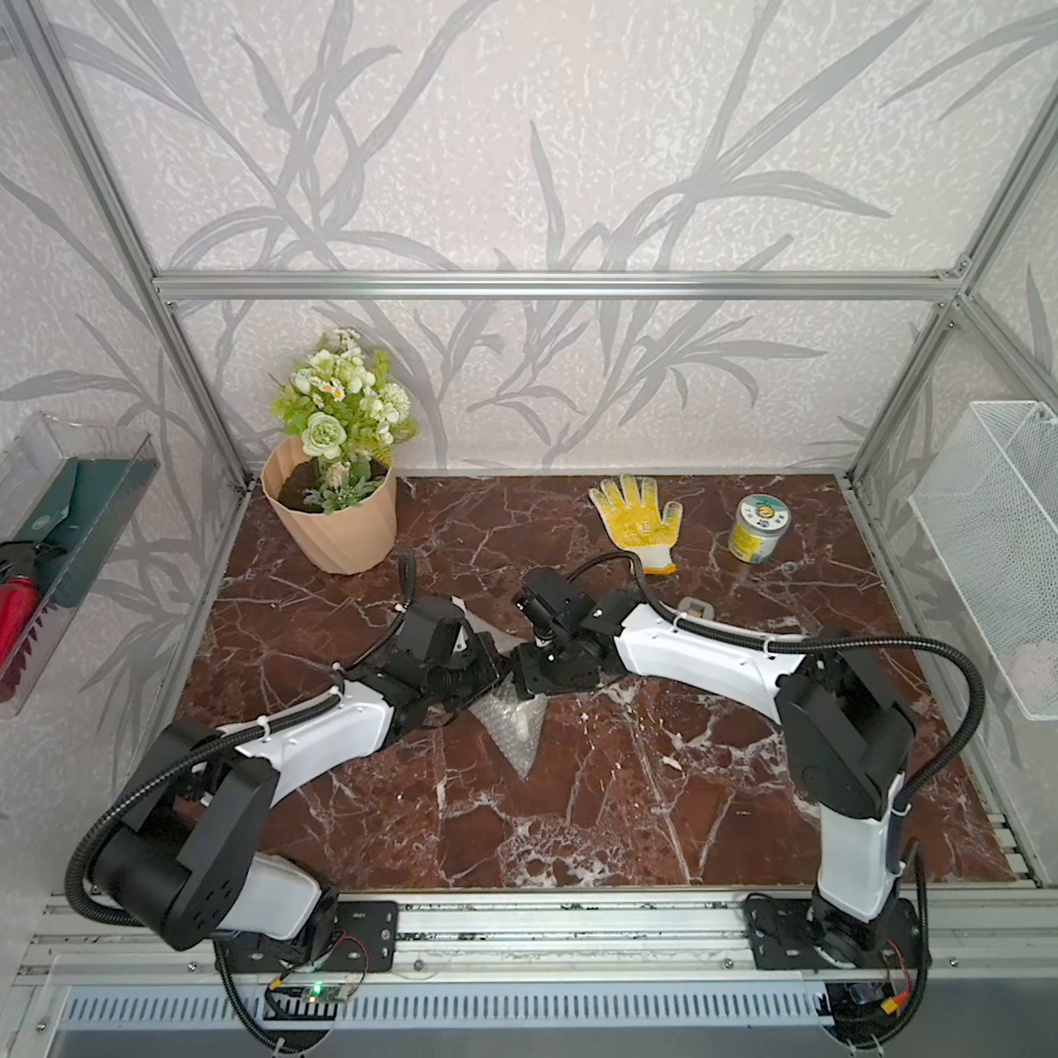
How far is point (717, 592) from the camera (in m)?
1.067
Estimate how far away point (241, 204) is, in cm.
88.7
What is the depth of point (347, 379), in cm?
92.6
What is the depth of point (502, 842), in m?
0.825
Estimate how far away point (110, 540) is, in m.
0.723
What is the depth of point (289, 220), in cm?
90.6
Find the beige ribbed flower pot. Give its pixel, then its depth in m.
(354, 541), 0.983 m
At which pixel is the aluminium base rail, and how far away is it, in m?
(59, 937), 0.764 m
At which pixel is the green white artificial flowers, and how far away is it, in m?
(340, 398), 0.917 m
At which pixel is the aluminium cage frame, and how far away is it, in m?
(173, 290), 0.949 m
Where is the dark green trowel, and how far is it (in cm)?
(78, 513), 74.6 cm
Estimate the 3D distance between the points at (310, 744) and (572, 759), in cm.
45.5
